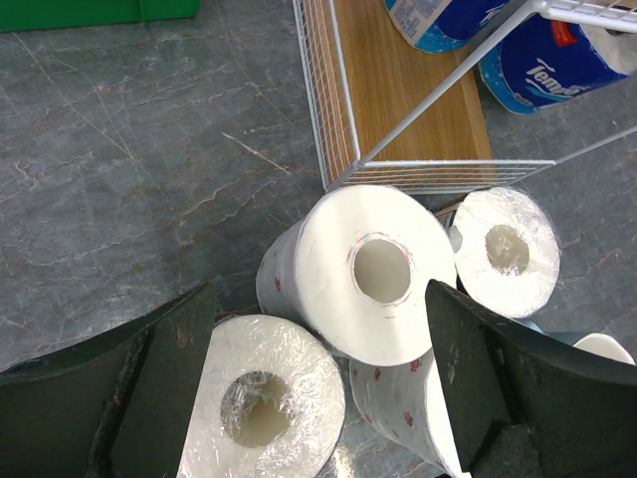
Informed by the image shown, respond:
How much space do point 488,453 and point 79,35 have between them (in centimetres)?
38.8

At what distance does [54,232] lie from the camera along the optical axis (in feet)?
0.921

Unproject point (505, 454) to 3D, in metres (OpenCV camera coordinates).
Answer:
(0.039, 0.046, 0.082)

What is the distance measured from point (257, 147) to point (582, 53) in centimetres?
28.8

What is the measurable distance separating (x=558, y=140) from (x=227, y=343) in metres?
0.472

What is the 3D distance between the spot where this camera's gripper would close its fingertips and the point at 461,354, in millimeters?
59

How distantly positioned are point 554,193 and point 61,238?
0.501m

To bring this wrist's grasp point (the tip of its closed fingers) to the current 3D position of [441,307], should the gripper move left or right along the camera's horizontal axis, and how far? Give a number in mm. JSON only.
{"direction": "right", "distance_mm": 40}

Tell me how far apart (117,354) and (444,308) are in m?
0.092

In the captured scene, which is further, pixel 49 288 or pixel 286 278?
pixel 49 288

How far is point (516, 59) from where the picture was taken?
14.53 inches

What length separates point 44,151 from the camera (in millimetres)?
288

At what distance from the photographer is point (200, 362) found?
0.133 meters

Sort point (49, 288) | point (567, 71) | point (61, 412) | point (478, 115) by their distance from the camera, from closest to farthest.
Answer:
point (61, 412), point (49, 288), point (567, 71), point (478, 115)

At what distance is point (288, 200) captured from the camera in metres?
0.345

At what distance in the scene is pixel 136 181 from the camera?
1.005 feet

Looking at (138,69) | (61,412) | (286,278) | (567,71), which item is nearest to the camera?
(61,412)

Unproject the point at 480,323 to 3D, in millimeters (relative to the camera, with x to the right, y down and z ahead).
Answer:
(39, 21, 96)

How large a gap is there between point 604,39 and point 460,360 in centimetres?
35.6

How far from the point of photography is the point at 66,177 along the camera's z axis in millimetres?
290

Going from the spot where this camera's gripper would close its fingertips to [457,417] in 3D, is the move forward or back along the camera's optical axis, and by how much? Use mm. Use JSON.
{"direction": "back", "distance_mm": 37}

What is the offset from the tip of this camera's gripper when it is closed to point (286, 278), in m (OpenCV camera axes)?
(-0.021, 0.004, 0.084)

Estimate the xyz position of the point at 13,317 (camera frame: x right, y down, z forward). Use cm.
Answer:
(-21.2, 5.3, 26.4)

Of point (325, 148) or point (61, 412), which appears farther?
point (325, 148)

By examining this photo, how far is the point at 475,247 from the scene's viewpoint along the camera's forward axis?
0.275 m

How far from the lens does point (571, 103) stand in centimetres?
50.0

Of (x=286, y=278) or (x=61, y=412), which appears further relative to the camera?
(x=286, y=278)
